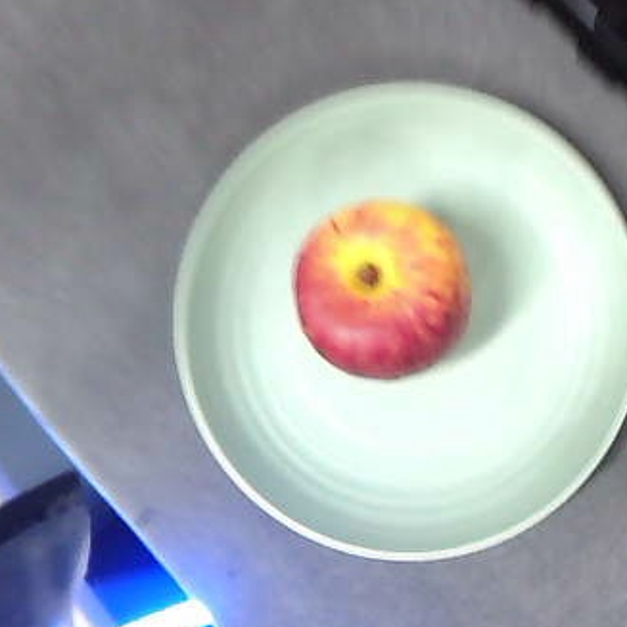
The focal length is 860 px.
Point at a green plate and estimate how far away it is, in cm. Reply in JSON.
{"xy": [438, 463], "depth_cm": 37.7}
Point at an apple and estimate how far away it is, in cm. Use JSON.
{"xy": [382, 275], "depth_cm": 32.1}
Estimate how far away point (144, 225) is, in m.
0.406
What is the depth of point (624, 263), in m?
0.365
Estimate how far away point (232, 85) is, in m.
0.409
